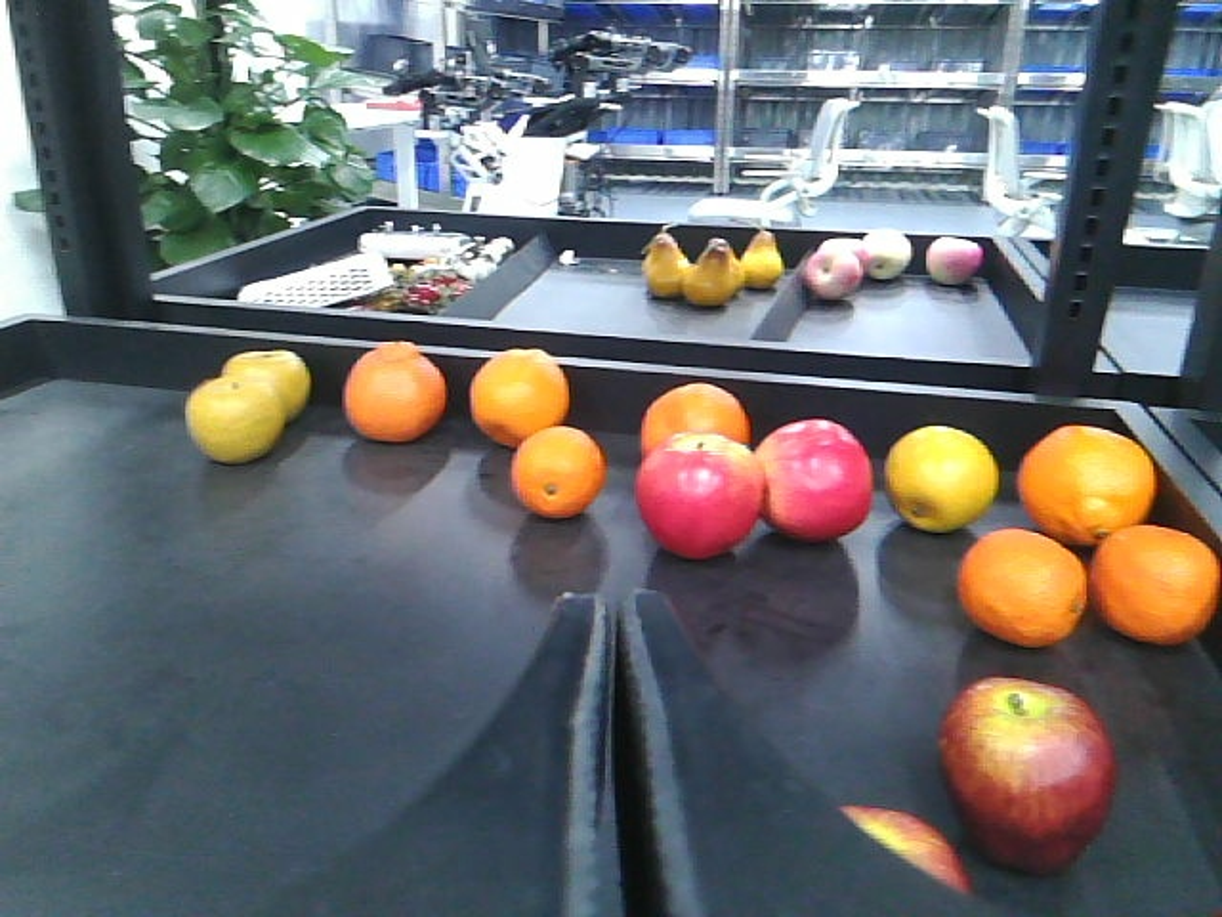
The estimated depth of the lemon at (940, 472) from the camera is 0.73 m.
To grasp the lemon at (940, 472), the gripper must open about 0.08 m.
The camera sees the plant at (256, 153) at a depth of 2.26 m.
